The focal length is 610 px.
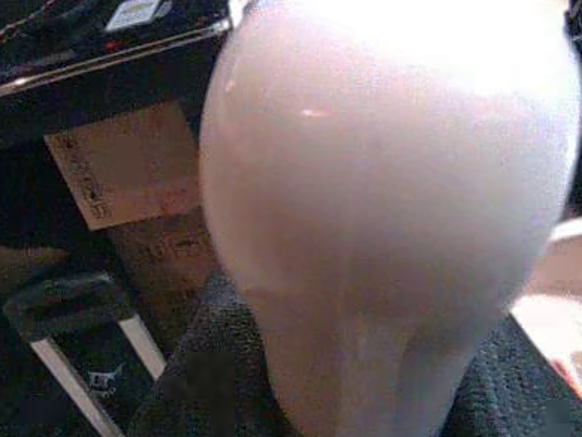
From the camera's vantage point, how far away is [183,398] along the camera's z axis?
6.3 centimetres

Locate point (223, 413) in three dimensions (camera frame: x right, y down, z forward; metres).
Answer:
(-0.007, 0.020, 0.062)

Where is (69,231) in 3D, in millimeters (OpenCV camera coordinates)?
(-301, 17, 823)

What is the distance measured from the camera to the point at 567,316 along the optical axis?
0.526 meters

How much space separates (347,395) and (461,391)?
1.4 centimetres

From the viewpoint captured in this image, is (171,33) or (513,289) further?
(171,33)

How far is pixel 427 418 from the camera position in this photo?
62mm

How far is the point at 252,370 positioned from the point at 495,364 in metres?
0.027

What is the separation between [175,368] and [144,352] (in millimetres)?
724

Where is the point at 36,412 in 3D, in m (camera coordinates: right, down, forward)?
(-0.393, 0.299, 0.927)

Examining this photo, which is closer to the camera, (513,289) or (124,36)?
(513,289)

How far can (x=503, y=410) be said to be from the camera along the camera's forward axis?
0.062 metres

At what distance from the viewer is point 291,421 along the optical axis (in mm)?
65

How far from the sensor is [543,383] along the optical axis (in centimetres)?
6.6

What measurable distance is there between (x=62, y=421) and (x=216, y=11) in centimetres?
67.5

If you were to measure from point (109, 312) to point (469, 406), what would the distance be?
69.0 cm

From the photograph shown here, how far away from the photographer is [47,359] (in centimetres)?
74.3

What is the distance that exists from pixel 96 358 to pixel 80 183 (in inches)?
10.91

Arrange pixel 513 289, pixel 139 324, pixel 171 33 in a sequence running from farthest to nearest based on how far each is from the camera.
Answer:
pixel 139 324 > pixel 171 33 > pixel 513 289

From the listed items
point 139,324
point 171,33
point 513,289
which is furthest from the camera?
point 139,324

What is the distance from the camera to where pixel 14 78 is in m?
0.575

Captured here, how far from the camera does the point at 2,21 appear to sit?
720mm
